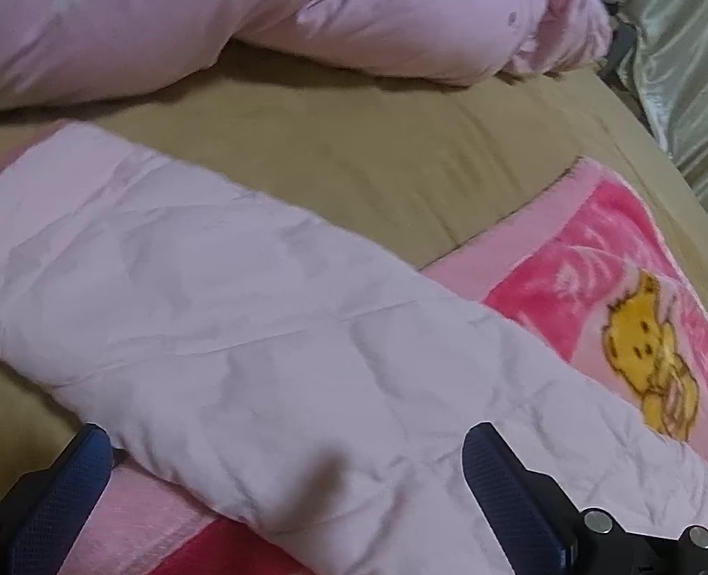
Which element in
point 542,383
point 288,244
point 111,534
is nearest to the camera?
point 111,534

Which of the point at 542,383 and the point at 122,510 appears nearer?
the point at 122,510

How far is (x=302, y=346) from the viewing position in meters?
0.170

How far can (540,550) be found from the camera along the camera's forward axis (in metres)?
0.069

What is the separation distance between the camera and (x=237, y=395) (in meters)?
0.144

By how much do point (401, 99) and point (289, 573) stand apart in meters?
0.405

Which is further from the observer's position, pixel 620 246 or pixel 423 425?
pixel 620 246

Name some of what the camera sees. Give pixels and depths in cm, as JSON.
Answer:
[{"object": "tan sheet", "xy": [286, 132], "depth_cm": 30.1}]

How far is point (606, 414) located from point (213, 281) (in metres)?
0.248

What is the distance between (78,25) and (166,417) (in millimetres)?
203

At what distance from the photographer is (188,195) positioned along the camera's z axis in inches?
7.70

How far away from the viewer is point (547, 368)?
238mm

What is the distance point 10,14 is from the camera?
5.25 inches

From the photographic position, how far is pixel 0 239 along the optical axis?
0.137 m

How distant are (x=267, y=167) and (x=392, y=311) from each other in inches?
5.29

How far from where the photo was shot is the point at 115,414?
124 millimetres

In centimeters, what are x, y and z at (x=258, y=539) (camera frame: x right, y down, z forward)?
(-3.4, 9.8, 14.5)

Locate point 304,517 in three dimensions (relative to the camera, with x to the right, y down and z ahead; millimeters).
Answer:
(-15, 80, 135)
